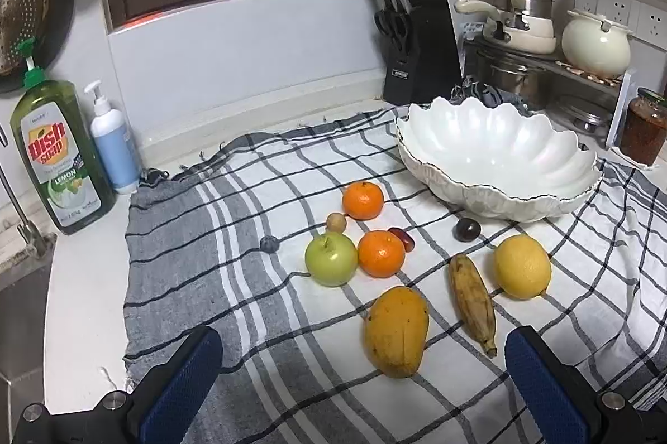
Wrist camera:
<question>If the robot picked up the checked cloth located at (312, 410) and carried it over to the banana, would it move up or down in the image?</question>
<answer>up</answer>
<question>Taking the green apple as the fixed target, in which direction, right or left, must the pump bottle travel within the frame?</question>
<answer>right</answer>
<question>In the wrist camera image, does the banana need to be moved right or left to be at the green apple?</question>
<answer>left</answer>
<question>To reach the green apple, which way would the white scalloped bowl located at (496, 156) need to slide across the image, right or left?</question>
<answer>left</answer>
